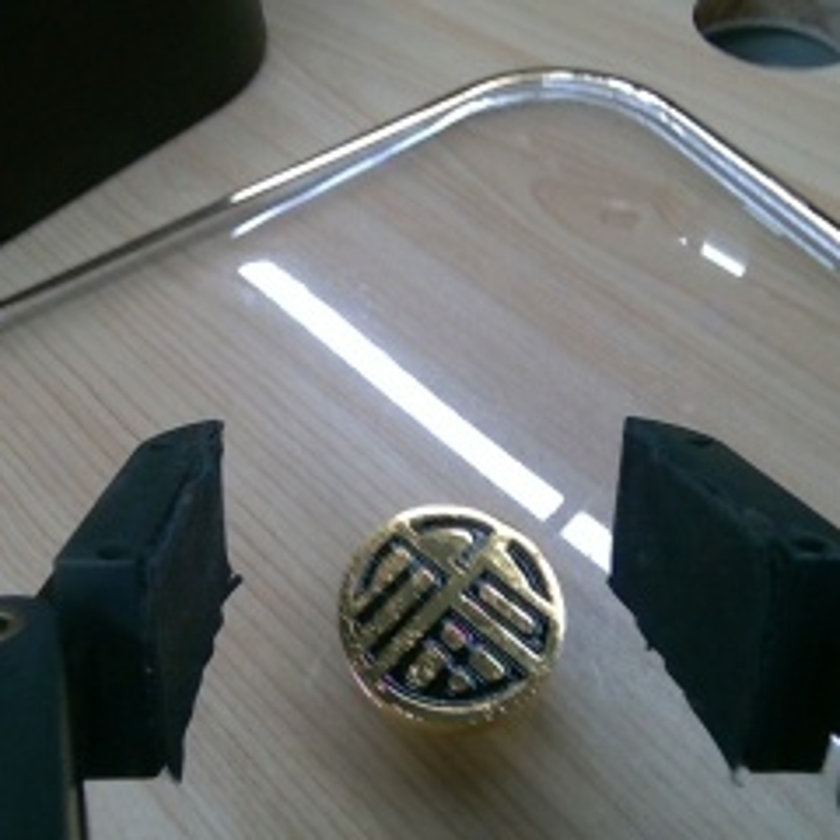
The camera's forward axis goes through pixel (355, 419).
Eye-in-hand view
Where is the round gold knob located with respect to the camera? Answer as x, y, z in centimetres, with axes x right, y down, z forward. (1.4, 2.8, 10.9)
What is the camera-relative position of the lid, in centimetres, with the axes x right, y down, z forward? (-5.1, -2.1, 18.2)
